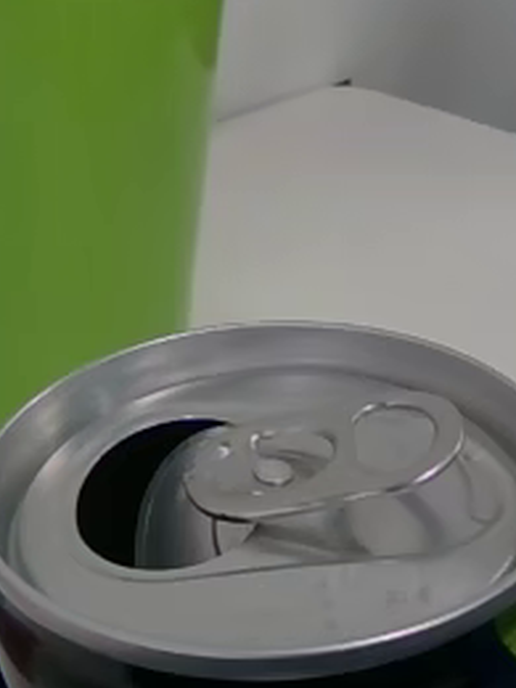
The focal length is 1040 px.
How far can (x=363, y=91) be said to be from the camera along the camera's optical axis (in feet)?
2.989

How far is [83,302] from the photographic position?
0.381 metres

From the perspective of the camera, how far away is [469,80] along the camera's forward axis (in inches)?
45.90

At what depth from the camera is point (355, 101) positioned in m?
0.885

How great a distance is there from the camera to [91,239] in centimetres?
36.7

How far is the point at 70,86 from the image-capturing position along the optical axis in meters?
0.331

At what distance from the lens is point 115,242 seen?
1.230ft

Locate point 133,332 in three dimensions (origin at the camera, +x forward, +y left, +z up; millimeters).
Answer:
(404, 48, 5)

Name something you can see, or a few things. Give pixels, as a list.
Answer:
- can [276, 633]

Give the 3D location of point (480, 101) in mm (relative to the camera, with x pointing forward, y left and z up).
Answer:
(1221, -266, 290)

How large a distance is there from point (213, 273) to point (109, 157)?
0.762 ft

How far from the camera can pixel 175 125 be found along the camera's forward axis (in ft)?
1.222
